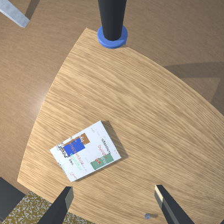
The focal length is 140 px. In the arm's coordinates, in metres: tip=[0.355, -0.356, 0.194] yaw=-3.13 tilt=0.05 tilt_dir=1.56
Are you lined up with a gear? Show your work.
Gear: pixel (147, 216)
Where the gripper would land: (113, 137)
Gap right in the picture ≈ 0.125 m
Gap up in the picture ≈ -0.308 m
Picture right, in the arm's axes = (cos(yaw), sin(yaw)) = (cos(-3.13), sin(-3.13)) = (-1.000, -0.012)
Picture up, in the arm's axes = (-sin(yaw), cos(yaw)) = (0.012, -1.000)
Move = gap right * picture right + gap up * picture up = 0.125 * (-1.000, -0.012) + (-0.308) * (0.012, -1.000) = (-0.129, 0.306) m
Target = tip + move = (0.355, -0.356) + (-0.129, 0.306) = (0.226, -0.050) m
Distance to move = sqrt((-0.129)^2 + 0.306^2) = 0.332 m
Lined up (within 0.02 m)? 0.332 >= 0.02, so no
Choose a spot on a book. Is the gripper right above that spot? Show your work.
Book: pixel (85, 152)
Where the gripper would land: (113, 137)
Gap right in the picture ≈ -0.082 m
Gap up in the picture ≈ -0.042 m
Picture right, in the arm's axes = (cos(yaw), sin(yaw)) = (cos(-3.13), sin(-3.13)) = (-1.000, -0.012)
Picture up, in the arm's axes = (-sin(yaw), cos(yaw)) = (0.012, -1.000)
Move = gap right * picture right + gap up * picture up = -0.082 * (-1.000, -0.012) + (-0.042) * (0.012, -1.000) = (0.081, 0.043) m
Target = tip + move = (0.355, -0.356) + (0.081, 0.043) = (0.436, -0.313) m
Distance to move = sqrt(0.081^2 + 0.043^2) = 0.092 m
Lined up (within 0.02 m)? 0.092 >= 0.02, so no
